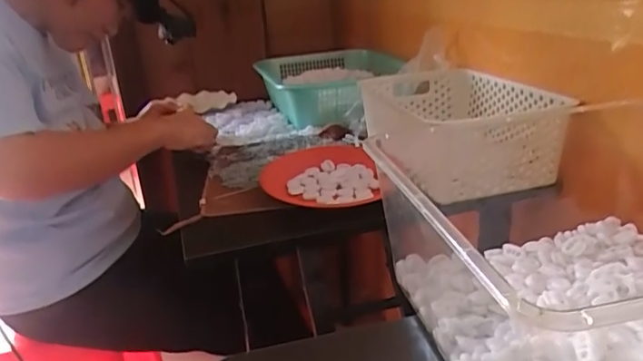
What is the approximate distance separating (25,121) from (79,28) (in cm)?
19.3

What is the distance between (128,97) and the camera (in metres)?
1.262

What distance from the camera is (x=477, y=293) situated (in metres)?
0.458

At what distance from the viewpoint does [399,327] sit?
453 millimetres

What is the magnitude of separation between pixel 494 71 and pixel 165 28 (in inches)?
21.87

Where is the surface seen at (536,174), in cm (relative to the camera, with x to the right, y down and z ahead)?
(28.5, -0.8, 70.1)

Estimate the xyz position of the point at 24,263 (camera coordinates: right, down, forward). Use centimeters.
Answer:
(-45.9, 12.9, 81.7)

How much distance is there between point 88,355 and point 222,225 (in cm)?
39.2

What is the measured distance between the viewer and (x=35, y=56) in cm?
73.7

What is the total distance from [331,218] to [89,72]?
2.574ft

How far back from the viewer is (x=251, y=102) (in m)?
1.164

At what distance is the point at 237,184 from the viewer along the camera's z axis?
2.475ft

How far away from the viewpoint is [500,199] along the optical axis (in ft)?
2.239

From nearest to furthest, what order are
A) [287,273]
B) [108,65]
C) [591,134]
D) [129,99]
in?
[591,134] < [108,65] < [129,99] < [287,273]

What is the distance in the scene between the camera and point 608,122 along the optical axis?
57.3 centimetres

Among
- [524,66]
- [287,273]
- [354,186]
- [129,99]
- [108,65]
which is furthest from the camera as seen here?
[287,273]

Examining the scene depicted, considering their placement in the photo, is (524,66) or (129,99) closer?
(524,66)

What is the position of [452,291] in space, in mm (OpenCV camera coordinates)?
(114, 97, 460)

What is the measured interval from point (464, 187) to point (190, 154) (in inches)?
16.55

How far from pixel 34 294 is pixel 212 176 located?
1.130 feet

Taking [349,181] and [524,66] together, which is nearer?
[349,181]

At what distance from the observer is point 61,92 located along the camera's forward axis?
84.0 cm

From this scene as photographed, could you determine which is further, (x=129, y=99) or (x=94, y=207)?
(x=129, y=99)
